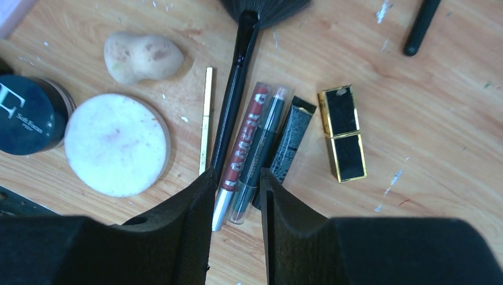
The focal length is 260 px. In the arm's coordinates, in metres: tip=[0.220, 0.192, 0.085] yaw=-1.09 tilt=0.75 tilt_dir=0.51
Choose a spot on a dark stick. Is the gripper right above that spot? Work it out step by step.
Dark stick: pixel (409, 53)
Where the gripper would land: (244, 155)
Gap right in the image ≈ 0.130 m
Gap up in the image ≈ 0.083 m
Image right, in the arm's axes = (cos(yaw), sin(yaw)) = (cos(-1.09), sin(-1.09)) = (0.462, -0.887)
Image up, in the arm's axes = (-sin(yaw), cos(yaw)) = (0.887, 0.462)
Move = gap right × image right + gap up × image up = 0.130 × (0.462, -0.887) + 0.083 × (0.887, 0.462) = (0.134, -0.077) m
Goal = tip + move = (0.220, 0.192) + (0.134, -0.077) = (0.354, 0.115) m
Length of the move = √(0.134² + (-0.077)²) = 0.155 m
Lined up (within 0.02 m)? 0.155 ≥ 0.02, so no
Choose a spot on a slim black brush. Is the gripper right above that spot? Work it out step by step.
Slim black brush: pixel (257, 14)
Where the gripper would land: (244, 155)
Gap right in the image ≈ 0.010 m
Gap up in the image ≈ 0.111 m
Image right, in the arm's axes = (cos(yaw), sin(yaw)) = (cos(-1.09), sin(-1.09)) = (0.462, -0.887)
Image up, in the arm's axes = (-sin(yaw), cos(yaw)) = (0.887, 0.462)
Move = gap right × image right + gap up × image up = 0.010 × (0.462, -0.887) + 0.111 × (0.887, 0.462) = (0.103, 0.042) m
Goal = tip + move = (0.220, 0.192) + (0.103, 0.042) = (0.323, 0.234) m
Length of the move = √(0.103² + 0.042²) = 0.111 m
Lined up (within 0.02 m)? 0.111 ≥ 0.02, so no
